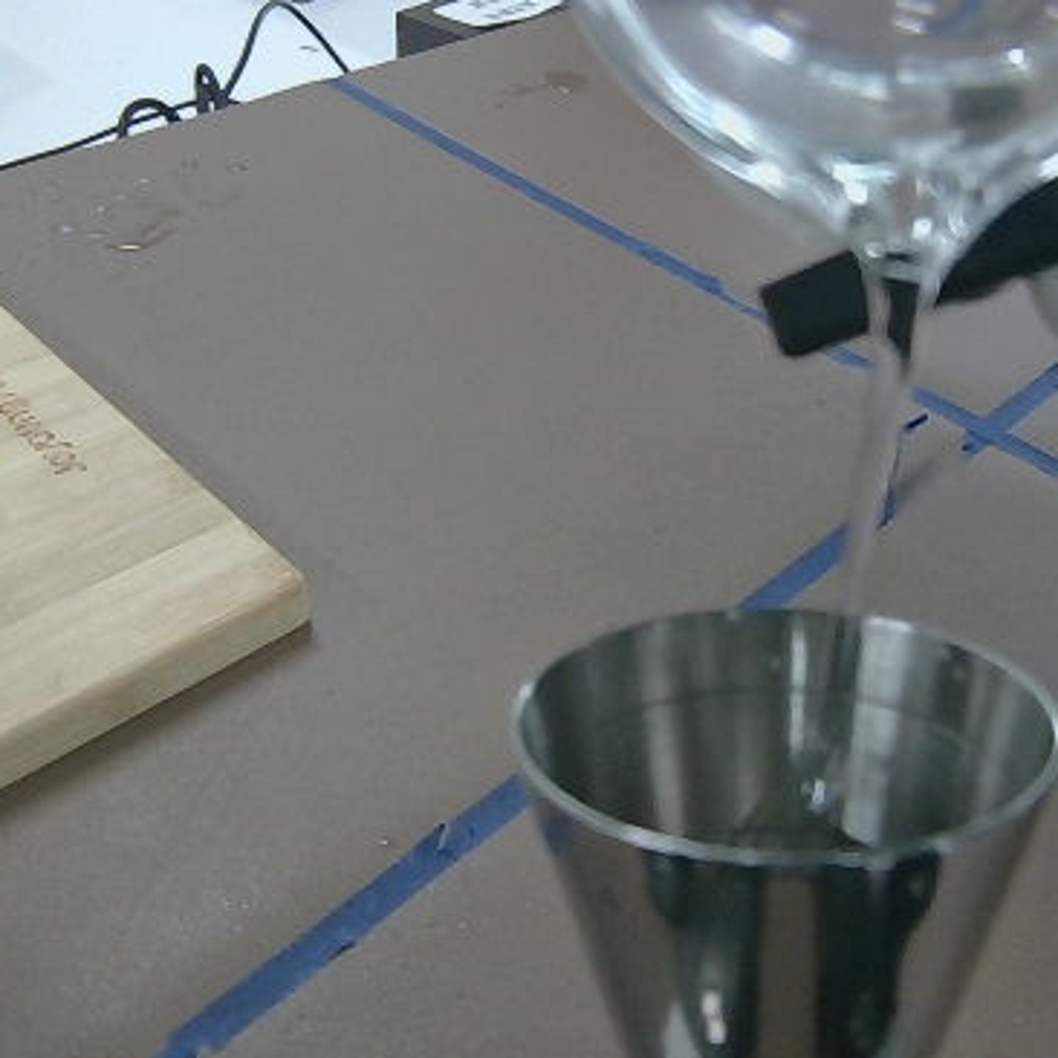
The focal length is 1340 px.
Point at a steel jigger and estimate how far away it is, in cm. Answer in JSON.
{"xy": [784, 802], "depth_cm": 14.4}
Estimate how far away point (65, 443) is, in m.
0.418
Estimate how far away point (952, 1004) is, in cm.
12.8
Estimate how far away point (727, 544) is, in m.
0.434
